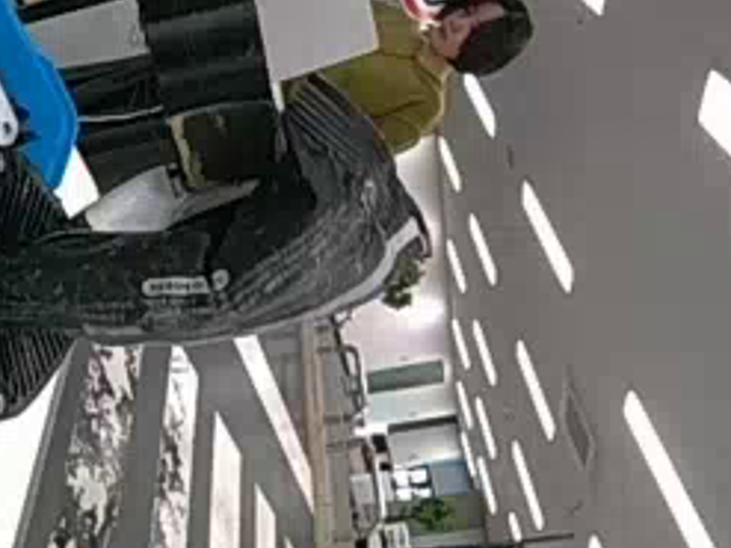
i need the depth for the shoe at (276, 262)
6.0 in

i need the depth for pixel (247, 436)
174.9 in

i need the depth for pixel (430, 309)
355.6 in

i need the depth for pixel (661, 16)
144.3 in

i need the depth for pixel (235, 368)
178.3 in

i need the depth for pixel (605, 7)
166.7 in

